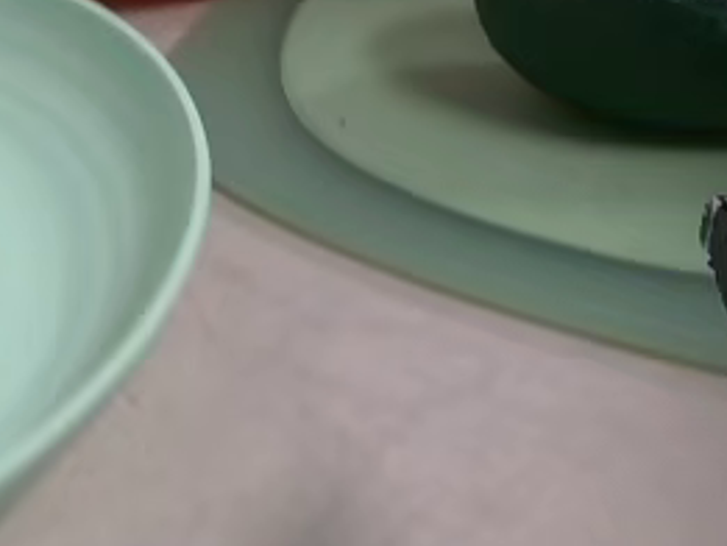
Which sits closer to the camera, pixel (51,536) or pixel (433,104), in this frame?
pixel (51,536)
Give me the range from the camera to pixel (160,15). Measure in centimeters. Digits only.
26.6
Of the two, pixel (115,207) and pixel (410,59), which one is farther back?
pixel (410,59)
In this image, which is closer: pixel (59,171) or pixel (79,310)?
pixel (79,310)
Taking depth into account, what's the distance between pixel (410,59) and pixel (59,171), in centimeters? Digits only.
9.3
